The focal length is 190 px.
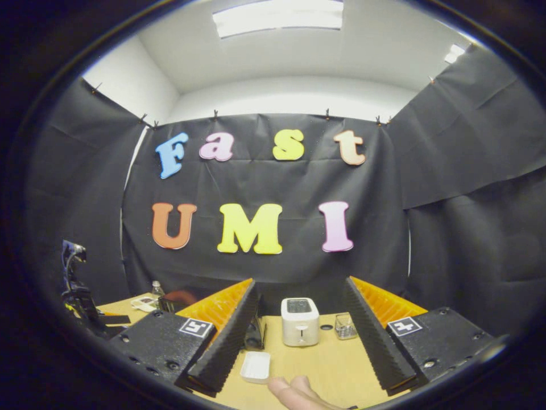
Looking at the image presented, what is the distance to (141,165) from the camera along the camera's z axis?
0.98m

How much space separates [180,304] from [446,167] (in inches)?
50.70

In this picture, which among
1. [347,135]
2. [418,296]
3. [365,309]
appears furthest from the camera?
[347,135]

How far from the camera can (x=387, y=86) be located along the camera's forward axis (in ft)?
4.33

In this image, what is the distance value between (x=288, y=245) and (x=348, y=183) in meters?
0.54

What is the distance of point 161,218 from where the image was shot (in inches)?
36.89

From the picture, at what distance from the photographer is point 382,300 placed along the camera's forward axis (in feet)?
0.29

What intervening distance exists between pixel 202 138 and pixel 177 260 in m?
0.89

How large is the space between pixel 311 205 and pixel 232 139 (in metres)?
0.71

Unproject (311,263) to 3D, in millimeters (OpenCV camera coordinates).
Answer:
(194, 344, 886)

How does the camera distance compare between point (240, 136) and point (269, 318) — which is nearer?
point (269, 318)

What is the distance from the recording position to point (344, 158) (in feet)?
3.39

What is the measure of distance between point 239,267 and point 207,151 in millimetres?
820

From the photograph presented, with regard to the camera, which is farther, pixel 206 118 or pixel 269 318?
pixel 206 118

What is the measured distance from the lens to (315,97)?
1286 mm

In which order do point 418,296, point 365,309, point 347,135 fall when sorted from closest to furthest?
point 365,309 → point 418,296 → point 347,135

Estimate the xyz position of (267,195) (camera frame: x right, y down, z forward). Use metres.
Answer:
(-0.031, -0.060, 1.019)

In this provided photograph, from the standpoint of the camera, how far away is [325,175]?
1.01 metres

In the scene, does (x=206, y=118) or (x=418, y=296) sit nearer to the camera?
(x=418, y=296)

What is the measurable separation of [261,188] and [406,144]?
0.98 metres

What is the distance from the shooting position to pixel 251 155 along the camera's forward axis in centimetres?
108.8

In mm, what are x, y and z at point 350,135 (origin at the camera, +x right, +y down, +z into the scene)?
(515, -551, 1088)

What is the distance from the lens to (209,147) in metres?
1.09
